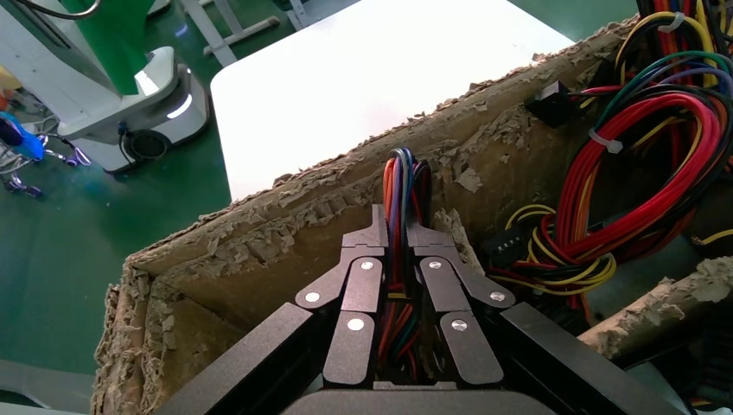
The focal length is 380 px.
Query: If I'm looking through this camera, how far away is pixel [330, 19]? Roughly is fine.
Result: 0.8 meters
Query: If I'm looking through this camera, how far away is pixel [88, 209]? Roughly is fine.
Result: 1.8 meters
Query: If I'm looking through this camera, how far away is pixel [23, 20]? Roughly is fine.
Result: 1.3 meters
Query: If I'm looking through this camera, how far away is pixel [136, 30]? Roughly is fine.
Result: 1.3 meters
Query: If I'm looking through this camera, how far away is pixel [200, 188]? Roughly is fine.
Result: 1.6 meters
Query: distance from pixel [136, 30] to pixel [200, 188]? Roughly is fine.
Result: 0.6 meters
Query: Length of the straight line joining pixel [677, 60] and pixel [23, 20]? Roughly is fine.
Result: 1.9 meters
